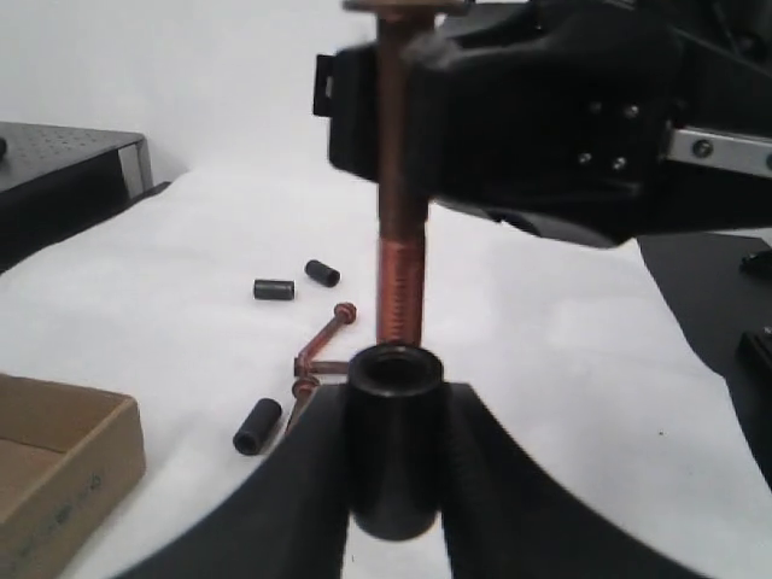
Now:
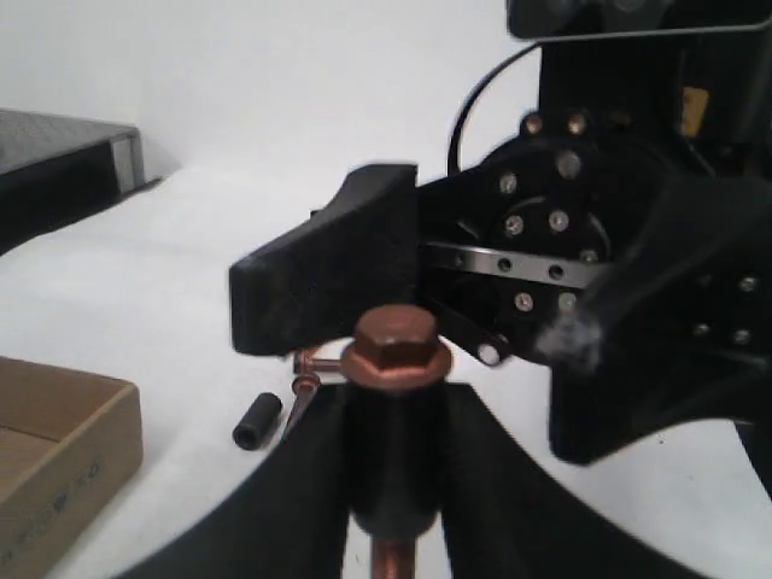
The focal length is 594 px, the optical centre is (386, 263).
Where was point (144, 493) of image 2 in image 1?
[146, 502]
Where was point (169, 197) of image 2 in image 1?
[175, 201]
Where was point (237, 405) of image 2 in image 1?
[238, 411]
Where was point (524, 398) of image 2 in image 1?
[524, 395]
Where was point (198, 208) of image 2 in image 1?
[204, 212]
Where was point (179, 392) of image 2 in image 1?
[182, 400]
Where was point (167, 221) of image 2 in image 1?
[173, 227]
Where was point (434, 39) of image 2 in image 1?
hidden
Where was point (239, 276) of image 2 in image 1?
moved
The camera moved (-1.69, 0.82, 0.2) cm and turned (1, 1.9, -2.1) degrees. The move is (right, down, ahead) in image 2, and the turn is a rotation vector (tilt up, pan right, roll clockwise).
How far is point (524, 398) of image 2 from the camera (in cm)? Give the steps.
In image 1: (524, 395)
Lens distortion: small
With the camera's turn undone = (524, 395) rotated by (-1, -1.9, 2.1) degrees = (499, 410)
Shift in x = 499 − 524 = -25 px
Pixels from centre = 499 − 386 = 113 px
Depth = (focal length × move right − pixels from centre × move ahead) / shift = (594 × (-1.69) − 113 × 0.2) / (-25) = (-1003.86 − 22.6) / (-25) = -1026.46 / (-25) = 41.1 cm
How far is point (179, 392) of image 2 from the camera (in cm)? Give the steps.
In image 1: (182, 400)
Lens distortion: small
With the camera's turn undone = (182, 400) rotated by (-1, -1.9, 2.1) degrees = (154, 405)
Shift in x = 154 − 179 = -25 px
Pixels from centre = 154 − 386 = -232 px
Depth = (focal length × move right − pixels from centre × move ahead) / shift = (594 × (-1.69) − (-232) × 0.2) / (-25) = (-1003.86 − (-46.4)) / (-25) = -957.46 / (-25) = 38.3 cm
